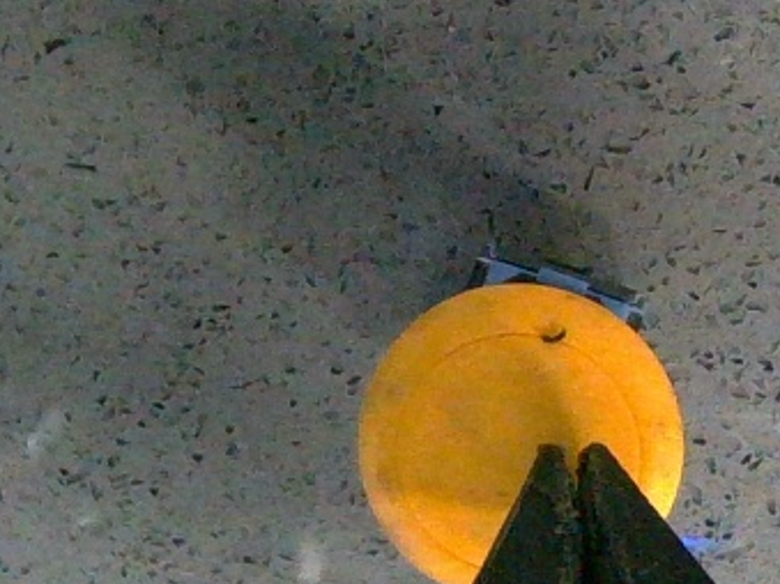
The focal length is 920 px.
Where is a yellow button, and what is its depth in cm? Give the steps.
Position in the image: (482, 396)
Endpoints: (360, 468), (655, 356)
Span in pixels = √((655 − 360)² + (468 − 356)²) = 316 px
Real span ≈ 3.5 cm
Distance = focal length × real span / span in pixels = 920 × 3.5 / 316 = 10.2 cm
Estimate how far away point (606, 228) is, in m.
0.169
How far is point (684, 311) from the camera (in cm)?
16.9
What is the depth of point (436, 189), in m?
0.171
